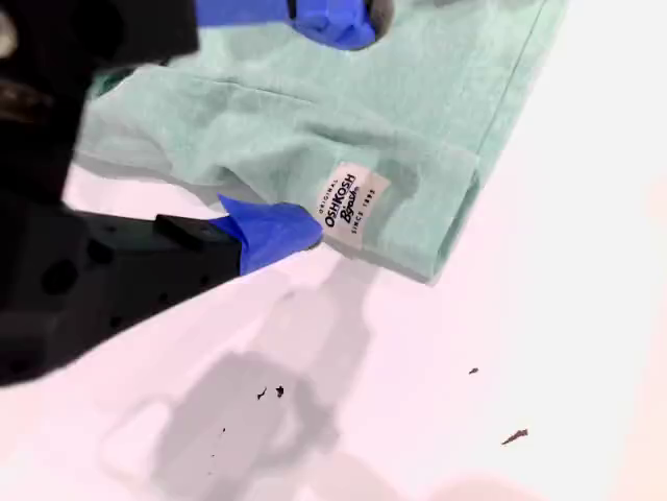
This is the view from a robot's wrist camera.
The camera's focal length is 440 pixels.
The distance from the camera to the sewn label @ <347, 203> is 14 cm.
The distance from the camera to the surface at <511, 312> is 12 cm.
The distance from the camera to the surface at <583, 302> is 12 cm.
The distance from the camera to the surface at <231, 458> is 14 cm.
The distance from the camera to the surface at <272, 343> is 15 cm.
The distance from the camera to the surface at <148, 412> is 15 cm.
